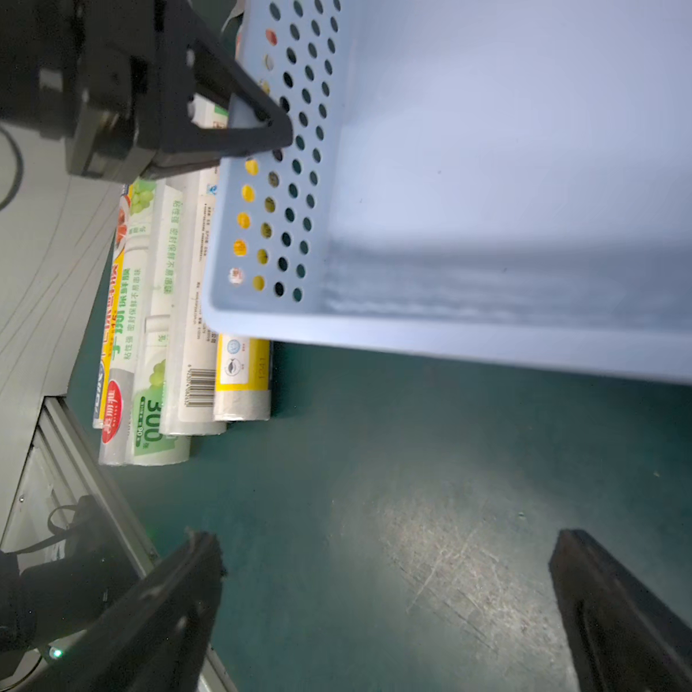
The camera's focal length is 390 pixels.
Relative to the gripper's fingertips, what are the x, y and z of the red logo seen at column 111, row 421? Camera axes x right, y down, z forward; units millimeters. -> (-233, 16, 244)
